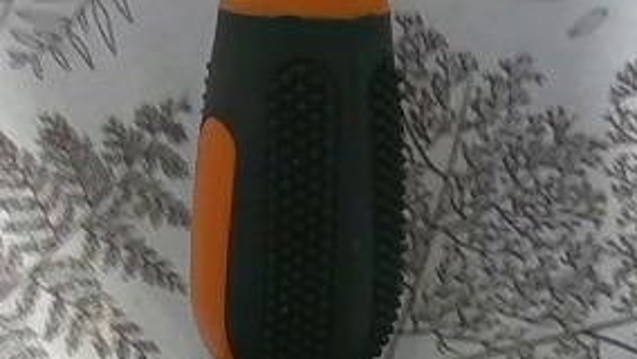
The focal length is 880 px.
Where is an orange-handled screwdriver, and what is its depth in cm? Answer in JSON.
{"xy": [299, 149], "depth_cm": 11.1}
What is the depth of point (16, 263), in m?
0.157
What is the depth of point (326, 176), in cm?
11.2
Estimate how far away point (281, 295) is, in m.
0.117
